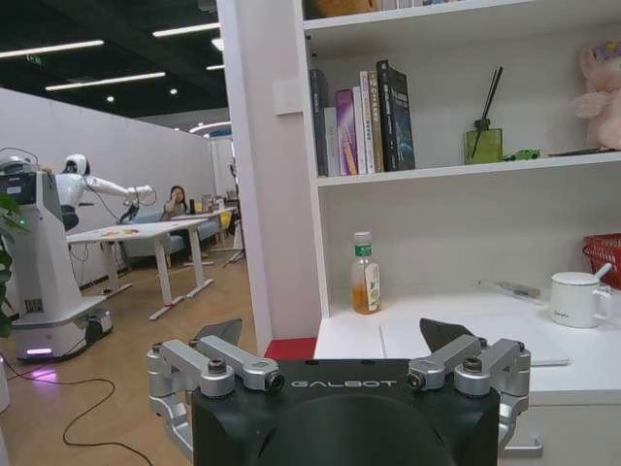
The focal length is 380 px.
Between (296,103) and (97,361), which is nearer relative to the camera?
(296,103)

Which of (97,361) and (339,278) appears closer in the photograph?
(339,278)

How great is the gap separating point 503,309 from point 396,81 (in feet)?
2.01

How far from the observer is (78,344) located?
8.865ft

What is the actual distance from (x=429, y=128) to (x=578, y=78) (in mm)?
399

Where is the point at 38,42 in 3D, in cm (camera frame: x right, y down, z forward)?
(-385.0, -277.2, 535.1)

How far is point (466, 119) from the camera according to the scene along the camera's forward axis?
41.34 inches

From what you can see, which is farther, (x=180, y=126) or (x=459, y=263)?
(x=180, y=126)

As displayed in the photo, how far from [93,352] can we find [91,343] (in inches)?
6.24

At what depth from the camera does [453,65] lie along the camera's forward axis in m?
1.03

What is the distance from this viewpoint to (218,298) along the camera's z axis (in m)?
3.71

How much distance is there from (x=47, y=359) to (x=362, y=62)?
284.6 cm

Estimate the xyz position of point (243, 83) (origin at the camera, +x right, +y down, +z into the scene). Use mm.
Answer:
(-199, -447, 1100)

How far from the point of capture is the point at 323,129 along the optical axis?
93.5 cm

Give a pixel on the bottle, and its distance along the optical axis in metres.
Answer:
(366, 275), 0.923 metres

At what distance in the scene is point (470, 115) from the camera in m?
1.05

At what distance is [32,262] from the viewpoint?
2.54m

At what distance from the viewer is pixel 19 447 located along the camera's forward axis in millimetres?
1767
